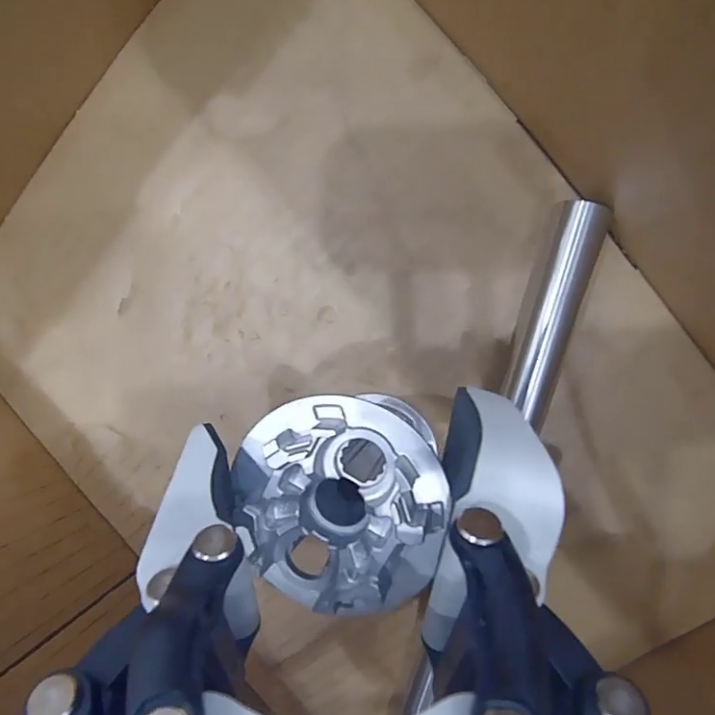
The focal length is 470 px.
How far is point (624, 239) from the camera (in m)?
0.136
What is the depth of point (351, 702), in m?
0.196
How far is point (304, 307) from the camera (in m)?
0.165
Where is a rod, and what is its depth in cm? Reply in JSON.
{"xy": [559, 302], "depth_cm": 13.5}
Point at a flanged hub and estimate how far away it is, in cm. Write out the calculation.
Pixel: (344, 510)
Endpoints: (331, 395), (355, 612)
Size in pixels = √((355 − 331)² + (612 − 395)²) = 218 px
Physical size ≈ 5.1 cm
Depth = focal length × physical size / size in pixels = 470 × 5.1 / 218 = 11.0 cm
